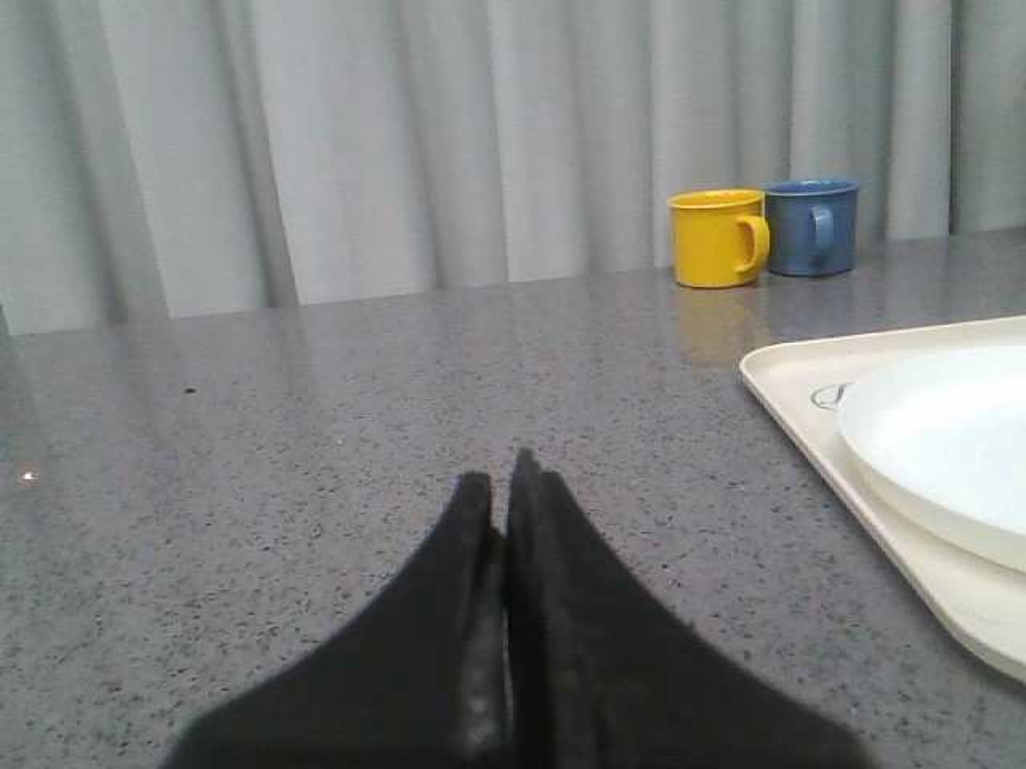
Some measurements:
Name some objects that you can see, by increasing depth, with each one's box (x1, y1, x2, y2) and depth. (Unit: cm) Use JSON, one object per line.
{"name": "beige tray", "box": [741, 316, 1026, 681], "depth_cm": 24.2}
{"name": "white plate", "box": [838, 346, 1026, 570], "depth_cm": 34.2}
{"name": "blue mug", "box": [765, 178, 861, 277], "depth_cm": 60.8}
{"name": "yellow mug", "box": [669, 189, 770, 288], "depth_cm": 61.1}

